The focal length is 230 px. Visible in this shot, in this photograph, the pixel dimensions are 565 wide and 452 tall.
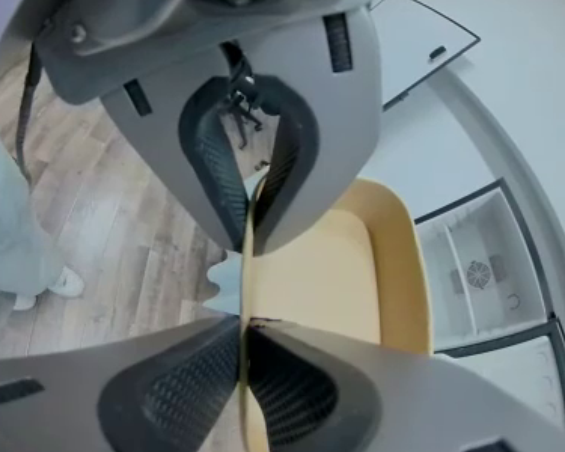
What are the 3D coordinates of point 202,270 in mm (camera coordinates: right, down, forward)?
(-418, 243, 1153)

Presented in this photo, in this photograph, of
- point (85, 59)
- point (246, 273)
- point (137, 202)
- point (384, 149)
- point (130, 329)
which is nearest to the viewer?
point (85, 59)

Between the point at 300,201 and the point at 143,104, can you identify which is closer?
the point at 143,104

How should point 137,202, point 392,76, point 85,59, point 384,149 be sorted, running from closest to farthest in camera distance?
point 85,59 < point 137,202 < point 392,76 < point 384,149

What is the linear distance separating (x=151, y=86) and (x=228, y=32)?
3.6cm

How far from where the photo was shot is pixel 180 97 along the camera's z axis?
0.072m

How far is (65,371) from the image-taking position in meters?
0.032

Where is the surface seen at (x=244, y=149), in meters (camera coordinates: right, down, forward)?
(-0.337, -0.703, 2.000)

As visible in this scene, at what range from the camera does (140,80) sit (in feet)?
0.210

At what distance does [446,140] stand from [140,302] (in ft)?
6.479

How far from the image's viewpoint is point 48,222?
669mm

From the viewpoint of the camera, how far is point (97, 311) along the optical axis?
0.726 m

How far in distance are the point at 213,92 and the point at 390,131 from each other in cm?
188.8

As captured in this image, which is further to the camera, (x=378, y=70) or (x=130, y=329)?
(x=130, y=329)

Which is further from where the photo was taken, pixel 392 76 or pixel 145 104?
pixel 392 76

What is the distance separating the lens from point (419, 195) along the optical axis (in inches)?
54.83

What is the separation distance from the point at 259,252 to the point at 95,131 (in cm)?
137.4

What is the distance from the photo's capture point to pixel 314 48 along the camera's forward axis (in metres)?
0.066

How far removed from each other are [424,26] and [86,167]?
7.385 feet

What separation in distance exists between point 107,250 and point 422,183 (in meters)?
1.823

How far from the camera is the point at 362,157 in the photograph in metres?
0.099

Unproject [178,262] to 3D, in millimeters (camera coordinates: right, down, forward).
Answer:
(-519, 195, 1070)

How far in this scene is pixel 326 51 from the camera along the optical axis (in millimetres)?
67
